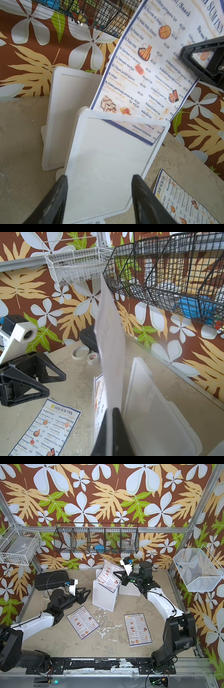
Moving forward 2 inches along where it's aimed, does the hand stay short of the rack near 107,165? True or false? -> true
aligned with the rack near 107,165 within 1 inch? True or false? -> false
